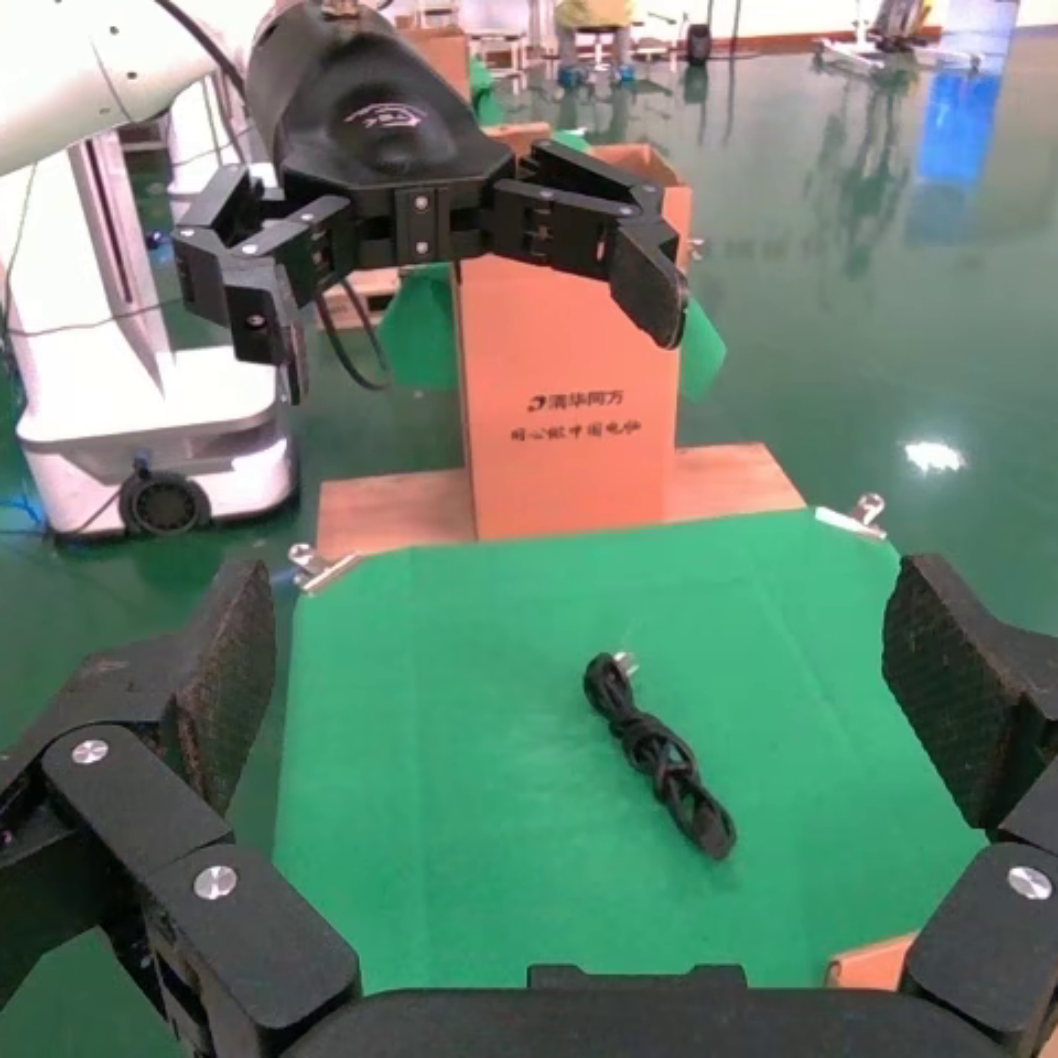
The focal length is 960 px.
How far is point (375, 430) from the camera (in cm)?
275.1
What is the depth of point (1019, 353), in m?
2.627
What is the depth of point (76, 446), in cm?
218.7
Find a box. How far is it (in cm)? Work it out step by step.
Position in the image: (567, 375)
Edge pixels: (464, 400), (678, 383)
Size in pixels = sqrt((678 - 464)^2 + (400 - 383)^2) = 215 px
Physical size ≈ 41.4 cm
Distance = focal length * physical size / size in pixels = 960 * 41.4 / 215 = 184.9 cm
